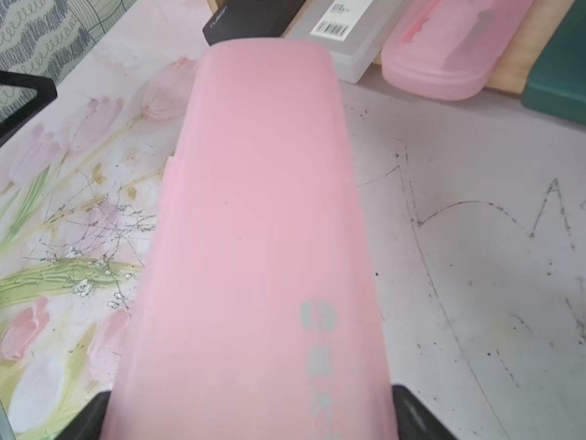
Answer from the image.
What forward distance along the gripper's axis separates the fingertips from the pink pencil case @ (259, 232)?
Around 1.4 in to go.
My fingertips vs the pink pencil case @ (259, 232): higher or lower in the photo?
In the photo, the fingertips appear lower than the pink pencil case @ (259, 232).
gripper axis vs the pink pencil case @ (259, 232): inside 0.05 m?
yes
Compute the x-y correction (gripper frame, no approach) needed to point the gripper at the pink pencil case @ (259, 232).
Move 0.1 in to the right and 1.3 in up.
